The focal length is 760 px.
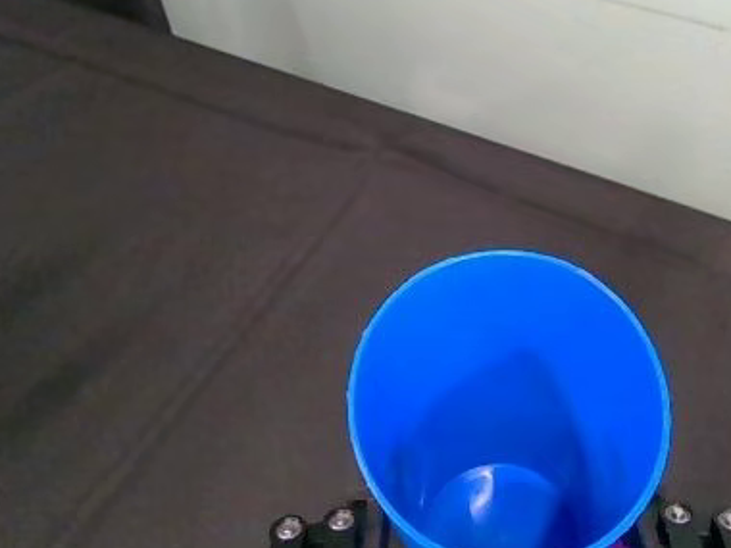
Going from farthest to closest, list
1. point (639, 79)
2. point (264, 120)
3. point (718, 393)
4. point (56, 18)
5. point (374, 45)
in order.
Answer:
point (374, 45) > point (639, 79) > point (56, 18) > point (264, 120) > point (718, 393)

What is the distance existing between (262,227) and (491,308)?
11.41 inches

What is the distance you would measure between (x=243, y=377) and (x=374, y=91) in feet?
1.942

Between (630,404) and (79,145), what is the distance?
44.0cm

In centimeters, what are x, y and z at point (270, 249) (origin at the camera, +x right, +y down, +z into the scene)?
(-5.2, -1.5, 43.4)

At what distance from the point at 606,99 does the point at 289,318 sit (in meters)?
0.452

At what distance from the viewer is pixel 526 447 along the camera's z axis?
196mm

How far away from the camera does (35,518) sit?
352mm

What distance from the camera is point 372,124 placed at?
1.601 ft

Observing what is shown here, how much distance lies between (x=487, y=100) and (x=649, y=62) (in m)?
0.198

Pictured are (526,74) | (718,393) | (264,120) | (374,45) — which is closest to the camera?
(718,393)

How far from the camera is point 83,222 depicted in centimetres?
46.5

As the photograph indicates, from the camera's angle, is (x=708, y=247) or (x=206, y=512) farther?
(x=708, y=247)

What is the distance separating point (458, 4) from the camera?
73.4 centimetres

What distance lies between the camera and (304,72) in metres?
0.957

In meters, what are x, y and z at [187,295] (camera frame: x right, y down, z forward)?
(-0.094, 0.011, 0.420)

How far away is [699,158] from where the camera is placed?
0.691 m

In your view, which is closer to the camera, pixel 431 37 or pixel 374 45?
pixel 431 37

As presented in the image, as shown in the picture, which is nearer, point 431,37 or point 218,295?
point 218,295

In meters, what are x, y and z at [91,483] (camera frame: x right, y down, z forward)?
(-0.120, 0.092, 0.359)

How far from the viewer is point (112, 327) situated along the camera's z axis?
41.2cm

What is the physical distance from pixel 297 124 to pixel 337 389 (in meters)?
0.200

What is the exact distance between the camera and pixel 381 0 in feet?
2.610
